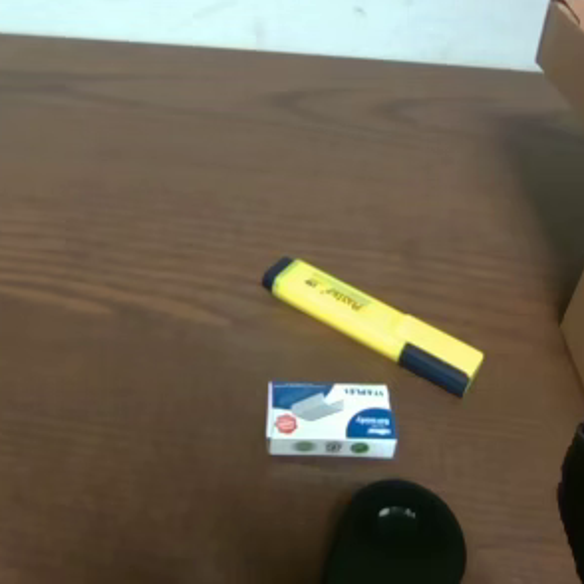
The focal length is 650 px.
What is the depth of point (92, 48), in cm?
60.0
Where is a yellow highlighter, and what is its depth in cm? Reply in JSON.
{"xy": [408, 342], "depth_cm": 30.6}
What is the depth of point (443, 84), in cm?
56.6
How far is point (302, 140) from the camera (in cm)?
47.9
